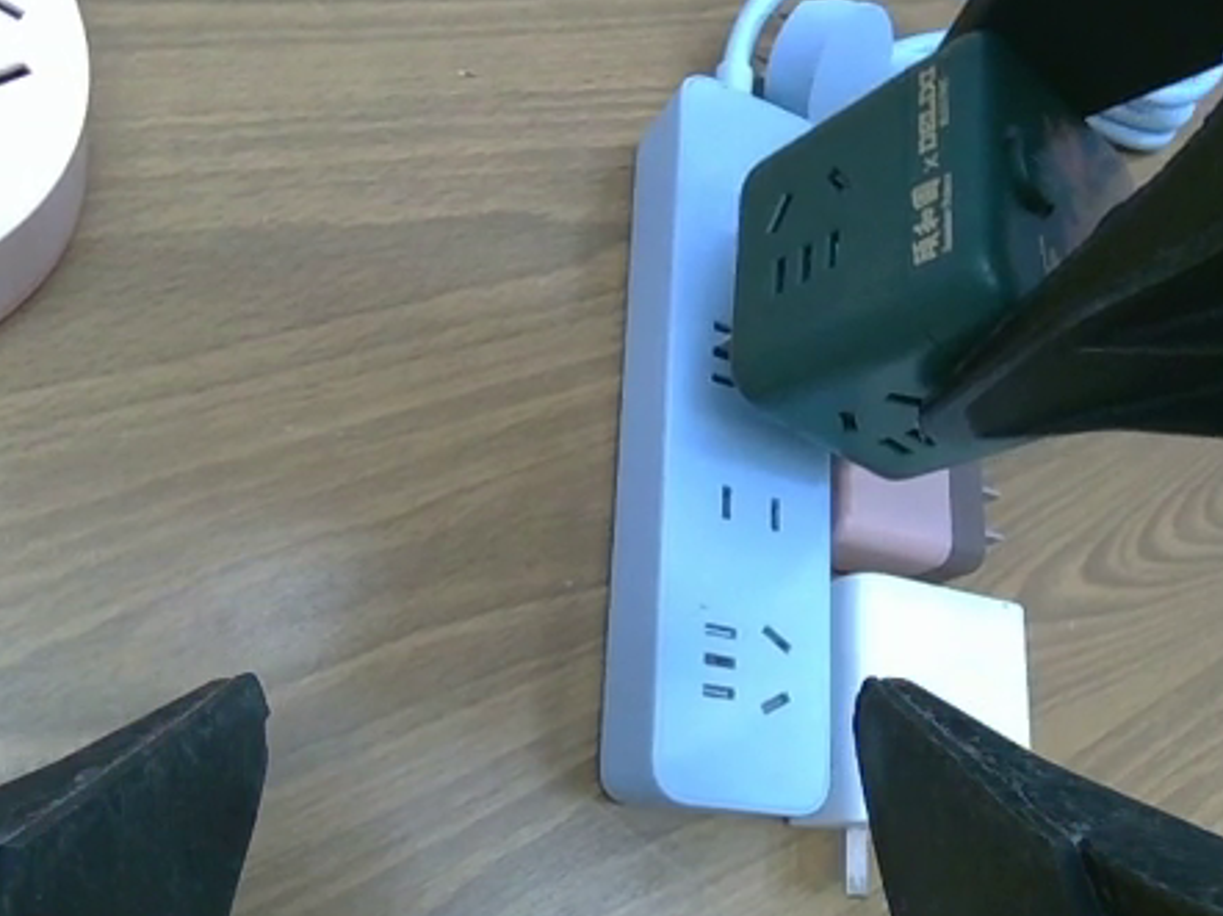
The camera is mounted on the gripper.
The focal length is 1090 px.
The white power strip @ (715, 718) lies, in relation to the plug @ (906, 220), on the left side of it in the image.
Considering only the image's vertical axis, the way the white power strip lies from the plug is down.
